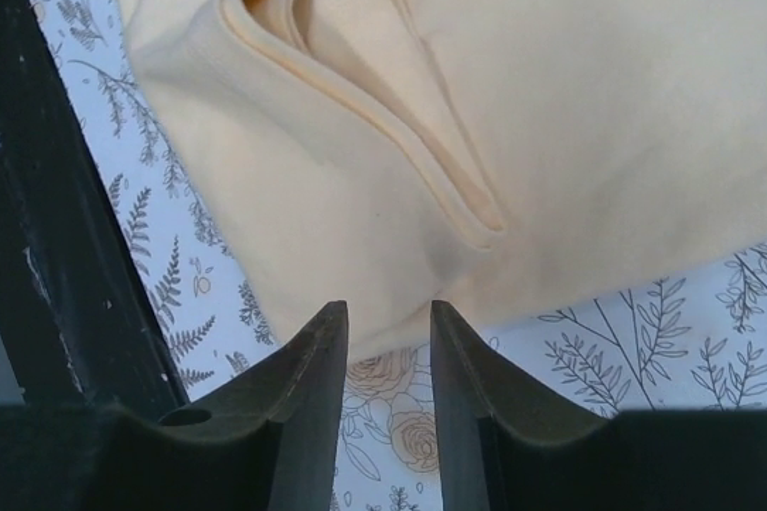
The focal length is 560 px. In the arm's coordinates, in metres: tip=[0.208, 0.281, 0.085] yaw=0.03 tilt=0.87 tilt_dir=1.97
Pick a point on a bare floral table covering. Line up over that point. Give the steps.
Bare floral table covering: at (742, 331)
Going straight down, the gripper lands at: (446, 286)
Gap right in the picture ~ 0.093 m
Gap up in the picture ~ -0.012 m
Picture right, in the arm's axes = (cos(yaw), sin(yaw)) = (cos(0.03), sin(0.03)) = (1.000, 0.030)
Picture up, in the arm's axes = (-sin(yaw), cos(yaw)) = (-0.030, 1.000)
Move = gap right * picture right + gap up * picture up = 0.093 * (1.000, 0.030) + (-0.012) * (-0.030, 1.000) = (0.093, -0.009) m
Target = tip + move = (0.208, 0.281) + (0.093, -0.009) = (0.301, 0.272) m
Distance to move = sqrt(0.093**2 + (-0.009)**2) = 0.093 m
Lined up before moving (within 0.02 m)? 0.093 >= 0.02, so no
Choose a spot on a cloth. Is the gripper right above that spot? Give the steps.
Cloth: at (456, 88)
Going straight down, the gripper lands at: (446, 286)
Gap right in the picture ~ -0.001 m
Gap up in the picture ~ 0.070 m
Picture right, in the arm's axes = (cos(yaw), sin(yaw)) = (cos(0.03), sin(0.03)) = (1.000, 0.030)
Picture up, in the arm's axes = (-sin(yaw), cos(yaw)) = (-0.030, 1.000)
Move = gap right * picture right + gap up * picture up = -0.001 * (1.000, 0.030) + 0.070 * (-0.030, 1.000) = (-0.003, 0.070) m
Target = tip + move = (0.208, 0.281) + (-0.003, 0.070) = (0.205, 0.351) m
Distance to move = sqrt((-0.003)**2 + 0.070**2) = 0.070 m
Lined up (within 0.02 m)? 0.070 >= 0.02, so no
